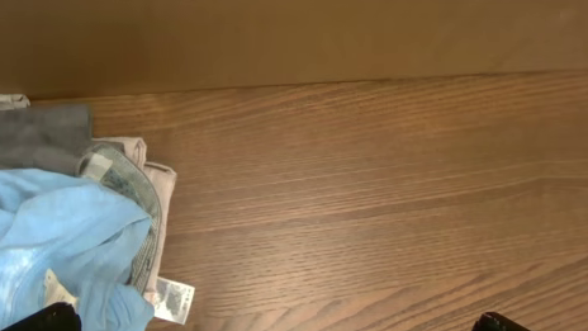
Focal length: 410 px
In camera coordinates, pixel (218,180) has a depth of 44.5 centimeters.
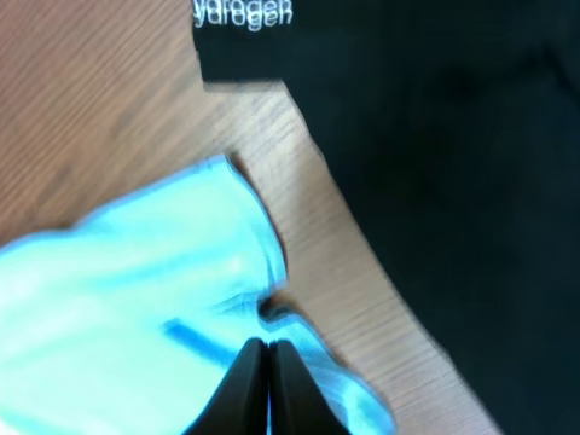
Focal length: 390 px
In camera coordinates, pixel (267,210) has a depth of 20.8 centimeters.
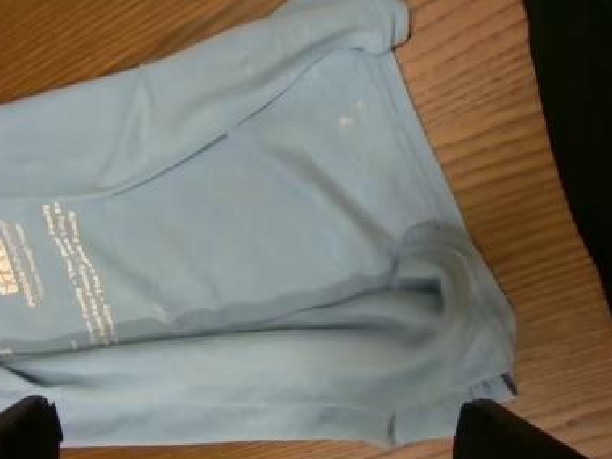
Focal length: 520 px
In camera coordinates, pixel (506,359) has a depth of 29.7 centimeters.
